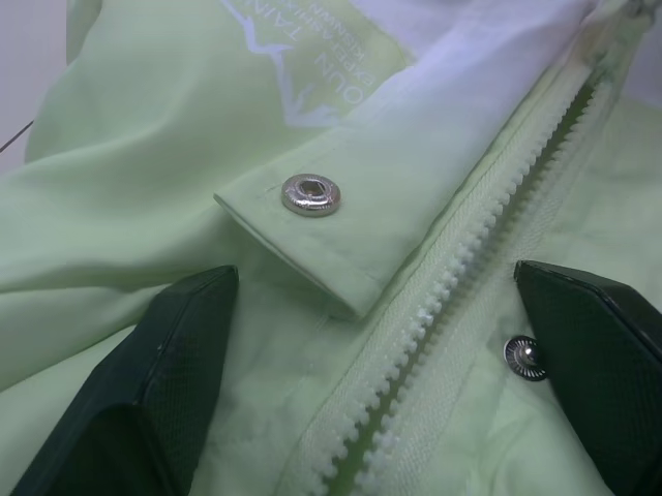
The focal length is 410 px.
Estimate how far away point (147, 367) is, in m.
0.061
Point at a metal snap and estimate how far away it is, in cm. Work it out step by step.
Pixel: (311, 195)
Edge pixels: (281, 195), (339, 195)
Size in the image = 339 - 281 = 58 px
True size ~ 1.3 cm
Distance from the camera = focal length * true size / size in the image = 410 * 1.3 / 58 = 9.2 cm
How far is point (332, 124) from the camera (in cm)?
11.2
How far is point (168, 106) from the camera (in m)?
0.103
